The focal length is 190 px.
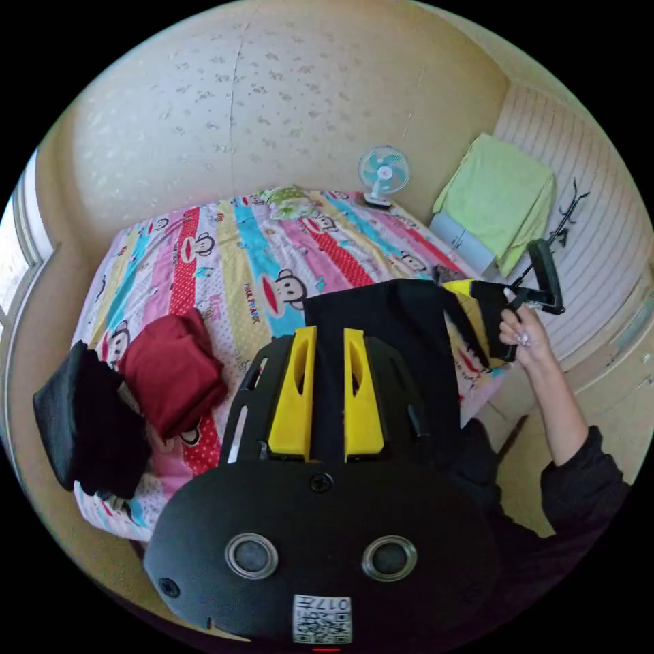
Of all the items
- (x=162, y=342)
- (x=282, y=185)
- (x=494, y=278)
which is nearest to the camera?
(x=162, y=342)

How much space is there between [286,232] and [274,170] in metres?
0.61

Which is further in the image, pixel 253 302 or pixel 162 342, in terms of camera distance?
pixel 253 302

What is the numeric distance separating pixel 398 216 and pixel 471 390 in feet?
3.93

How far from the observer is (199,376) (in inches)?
14.47

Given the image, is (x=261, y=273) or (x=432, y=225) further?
(x=432, y=225)

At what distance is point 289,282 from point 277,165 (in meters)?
0.97

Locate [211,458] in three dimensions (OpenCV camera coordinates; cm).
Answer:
(-25.9, 27.2, 32.1)

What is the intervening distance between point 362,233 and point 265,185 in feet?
2.50

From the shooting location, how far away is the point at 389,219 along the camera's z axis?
1.10 metres

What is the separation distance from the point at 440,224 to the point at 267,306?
81.99 inches

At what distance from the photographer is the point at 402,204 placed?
1.51m

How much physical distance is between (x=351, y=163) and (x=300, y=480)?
165.3 centimetres

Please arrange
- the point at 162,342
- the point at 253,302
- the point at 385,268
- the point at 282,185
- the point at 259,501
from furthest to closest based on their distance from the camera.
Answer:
the point at 282,185 > the point at 385,268 > the point at 253,302 > the point at 162,342 > the point at 259,501

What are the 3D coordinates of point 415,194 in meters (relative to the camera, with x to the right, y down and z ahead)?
(0.817, -1.337, 1.447)

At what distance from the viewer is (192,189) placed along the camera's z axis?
2.651 feet

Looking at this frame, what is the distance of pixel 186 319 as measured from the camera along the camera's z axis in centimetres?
46.3

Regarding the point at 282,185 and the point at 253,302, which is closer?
the point at 253,302

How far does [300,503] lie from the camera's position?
41 mm

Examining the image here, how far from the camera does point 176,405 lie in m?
0.32

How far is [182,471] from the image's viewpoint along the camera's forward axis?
0.28 m

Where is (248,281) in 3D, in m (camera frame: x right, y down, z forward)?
(-0.281, -0.183, 0.614)

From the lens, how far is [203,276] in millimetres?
596
